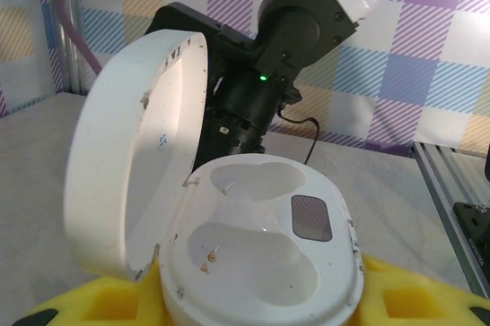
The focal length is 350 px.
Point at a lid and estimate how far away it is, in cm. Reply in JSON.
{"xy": [143, 93], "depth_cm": 6.4}
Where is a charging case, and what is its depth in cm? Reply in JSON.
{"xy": [249, 233], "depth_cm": 7.4}
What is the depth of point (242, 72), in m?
0.292
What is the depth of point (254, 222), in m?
0.076
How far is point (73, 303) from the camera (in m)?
0.066
